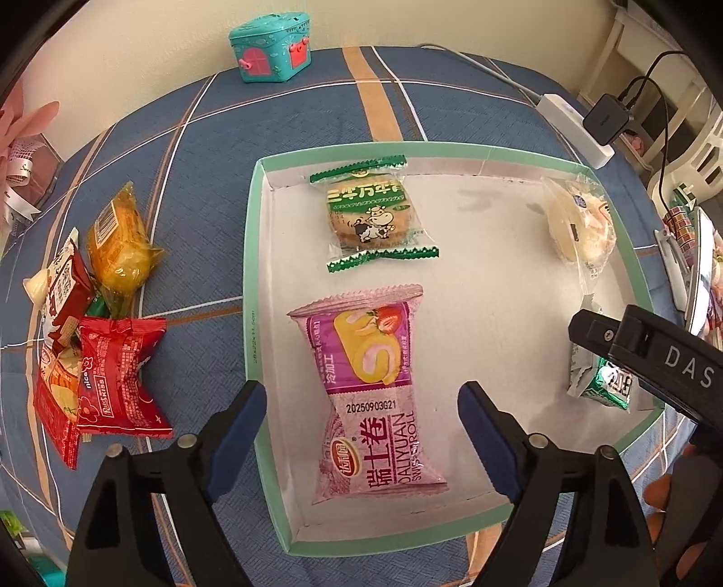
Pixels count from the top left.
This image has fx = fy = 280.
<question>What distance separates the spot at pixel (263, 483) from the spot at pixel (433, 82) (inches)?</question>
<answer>approx. 15.1 in</answer>
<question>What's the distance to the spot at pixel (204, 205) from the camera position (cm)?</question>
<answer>approx. 17.9 cm</answer>
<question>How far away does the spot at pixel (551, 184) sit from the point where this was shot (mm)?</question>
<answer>approx. 128 mm</answer>
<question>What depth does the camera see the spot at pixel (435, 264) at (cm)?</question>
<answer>approx. 16.5 cm</answer>
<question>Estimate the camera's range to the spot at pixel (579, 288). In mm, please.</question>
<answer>approx. 163 mm</answer>
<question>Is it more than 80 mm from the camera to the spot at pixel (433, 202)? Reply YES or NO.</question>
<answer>YES</answer>
